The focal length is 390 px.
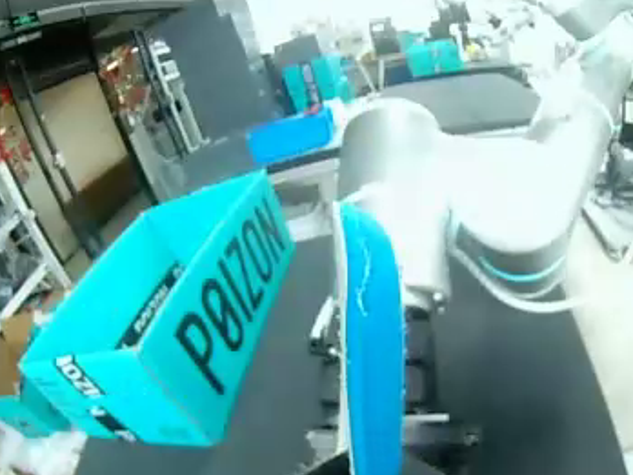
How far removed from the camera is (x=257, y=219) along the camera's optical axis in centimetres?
57.5

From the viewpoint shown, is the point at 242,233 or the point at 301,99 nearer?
the point at 242,233

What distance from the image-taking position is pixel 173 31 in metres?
1.524

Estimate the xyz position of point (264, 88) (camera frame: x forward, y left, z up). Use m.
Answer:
(1.678, 0.252, 0.694)

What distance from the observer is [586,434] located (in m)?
0.243

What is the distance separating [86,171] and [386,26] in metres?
3.065

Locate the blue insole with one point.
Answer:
(366, 326)

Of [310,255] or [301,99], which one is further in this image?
[301,99]

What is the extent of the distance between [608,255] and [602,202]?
40.4 cm

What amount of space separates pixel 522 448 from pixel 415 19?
392.1 cm

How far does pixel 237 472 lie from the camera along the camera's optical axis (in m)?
0.339

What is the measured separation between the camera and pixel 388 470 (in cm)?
7.7

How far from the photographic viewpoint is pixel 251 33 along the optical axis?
5.276 feet

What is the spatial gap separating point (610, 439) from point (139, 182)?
4291 millimetres

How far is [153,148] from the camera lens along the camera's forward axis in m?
3.631

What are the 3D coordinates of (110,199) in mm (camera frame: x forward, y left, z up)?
(3433, 2049, 470)

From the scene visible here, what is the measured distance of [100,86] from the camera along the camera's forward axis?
3423 millimetres

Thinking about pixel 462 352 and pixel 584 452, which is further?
pixel 462 352
